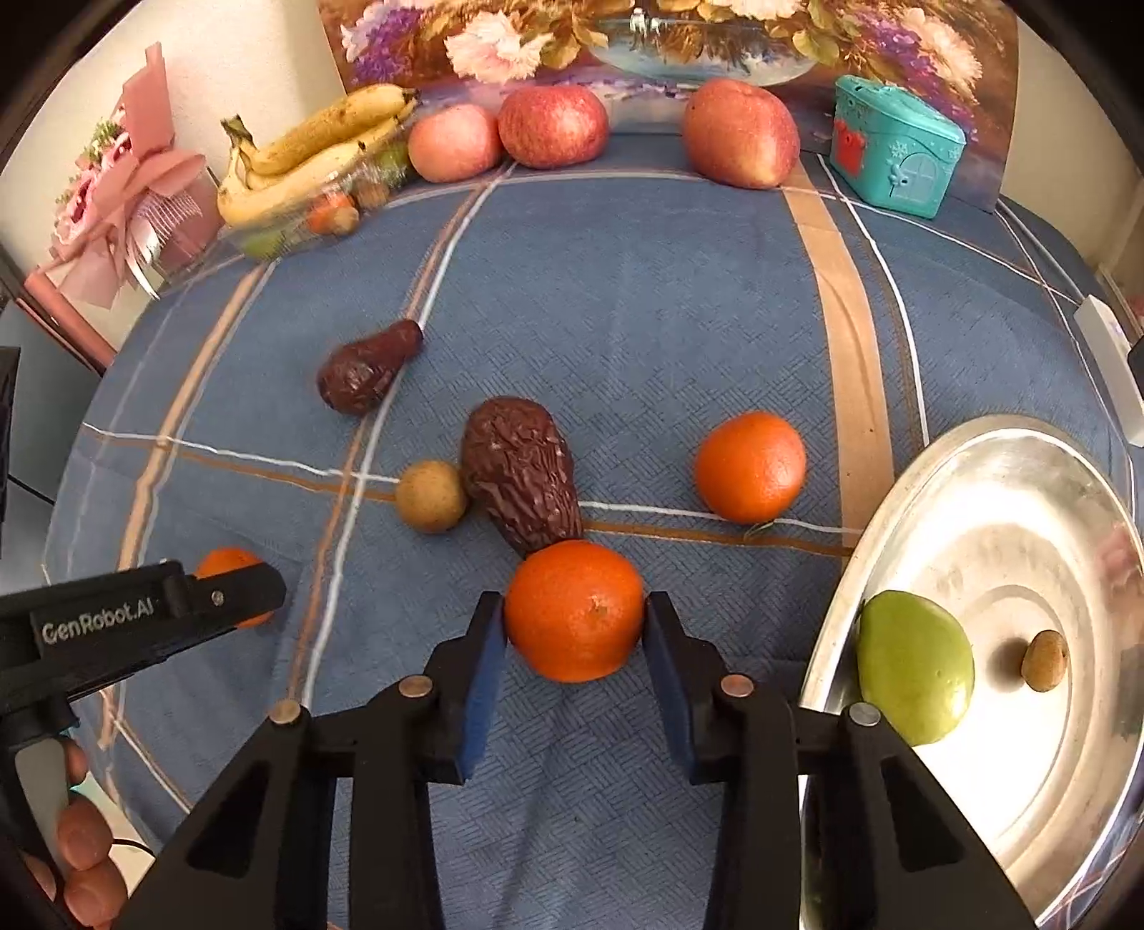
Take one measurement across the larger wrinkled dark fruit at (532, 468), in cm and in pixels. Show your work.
Real size ≈ 3.6 cm
Endpoints: (466, 493), (571, 455)
Apparent size = sqrt((571 - 466)^2 + (493 - 455)^2) = 112 px
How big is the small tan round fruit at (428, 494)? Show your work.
Real size ≈ 2.6 cm
Endpoints: (417, 461), (442, 532)
Apparent size = sqrt((442 - 417)^2 + (532 - 461)^2) = 75 px
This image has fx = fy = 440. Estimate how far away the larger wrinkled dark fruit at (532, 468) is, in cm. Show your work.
Distance from the camera = focal length * real size / apparent size = 440 * 3.6 / 112 = 14.1 cm
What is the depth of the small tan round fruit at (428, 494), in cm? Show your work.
Distance from the camera = focal length * real size / apparent size = 440 * 2.6 / 75 = 15.3 cm
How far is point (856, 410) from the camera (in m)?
0.142
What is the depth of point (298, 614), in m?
0.153
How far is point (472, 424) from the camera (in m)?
0.137
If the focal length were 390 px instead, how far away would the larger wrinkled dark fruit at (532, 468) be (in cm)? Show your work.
Distance from the camera = focal length * real size / apparent size = 390 * 3.6 / 112 = 12.5 cm
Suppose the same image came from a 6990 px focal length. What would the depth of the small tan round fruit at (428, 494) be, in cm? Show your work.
Distance from the camera = focal length * real size / apparent size = 6990 * 2.6 / 75 = 242.3 cm
